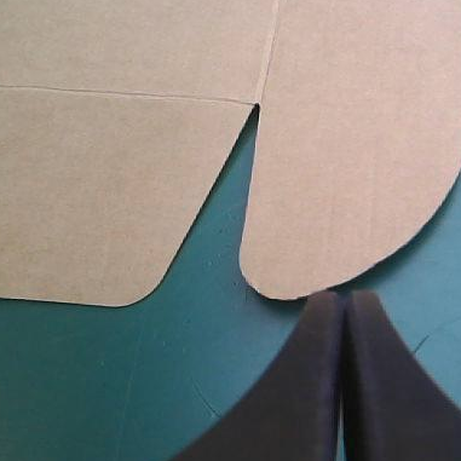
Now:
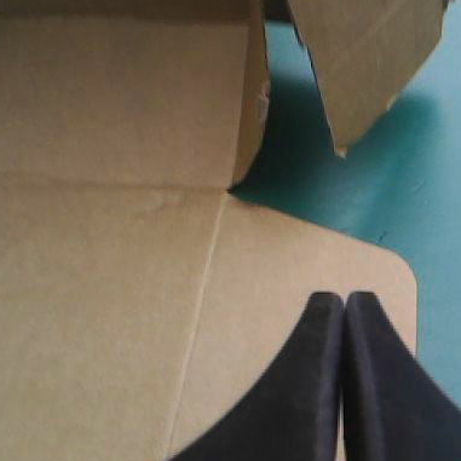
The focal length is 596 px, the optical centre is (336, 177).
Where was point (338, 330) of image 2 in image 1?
on the gripper
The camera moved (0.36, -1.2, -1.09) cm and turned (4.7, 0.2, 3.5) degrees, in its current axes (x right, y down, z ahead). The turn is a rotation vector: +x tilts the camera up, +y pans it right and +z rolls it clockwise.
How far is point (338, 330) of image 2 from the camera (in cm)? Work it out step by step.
Same point in image 1: it moves with the camera, so can't triangulate
Estimated depth ~ 10.0 cm
